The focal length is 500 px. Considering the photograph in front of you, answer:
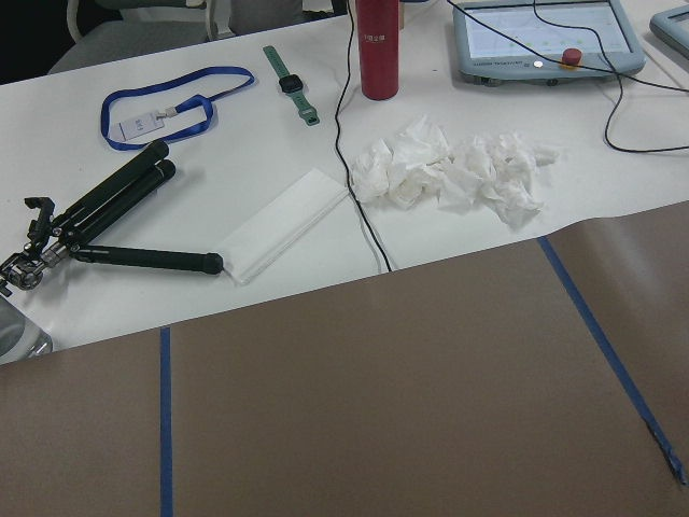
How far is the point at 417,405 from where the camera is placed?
0.440m

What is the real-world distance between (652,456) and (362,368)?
0.808 ft

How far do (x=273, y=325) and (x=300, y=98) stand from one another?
19.80 inches

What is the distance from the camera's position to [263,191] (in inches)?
29.50

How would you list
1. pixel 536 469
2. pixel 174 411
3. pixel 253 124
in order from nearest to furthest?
pixel 536 469, pixel 174 411, pixel 253 124

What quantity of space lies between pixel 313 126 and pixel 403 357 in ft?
1.599

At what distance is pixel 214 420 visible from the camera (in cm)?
44.7

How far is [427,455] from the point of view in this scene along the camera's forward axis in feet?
1.362

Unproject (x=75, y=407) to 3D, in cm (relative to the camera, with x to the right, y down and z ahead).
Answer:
(-25.1, 13.6, 46.6)

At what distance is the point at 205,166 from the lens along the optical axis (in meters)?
0.791

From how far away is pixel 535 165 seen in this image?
71.3cm

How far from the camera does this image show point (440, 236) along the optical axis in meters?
0.677

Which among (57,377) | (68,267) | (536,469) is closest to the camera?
(536,469)

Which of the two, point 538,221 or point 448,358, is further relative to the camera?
point 538,221

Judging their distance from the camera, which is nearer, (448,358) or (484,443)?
(484,443)

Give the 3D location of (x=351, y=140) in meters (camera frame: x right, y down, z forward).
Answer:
(0.010, -0.192, 0.797)

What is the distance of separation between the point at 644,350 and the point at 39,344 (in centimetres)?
64.4

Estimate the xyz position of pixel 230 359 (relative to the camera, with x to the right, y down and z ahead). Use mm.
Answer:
(-109, 94, 480)

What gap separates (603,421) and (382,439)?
185mm

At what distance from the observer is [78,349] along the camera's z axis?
1.640 feet

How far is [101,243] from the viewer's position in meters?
0.710

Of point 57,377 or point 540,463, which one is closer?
point 540,463

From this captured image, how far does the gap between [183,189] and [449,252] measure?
16.18 inches
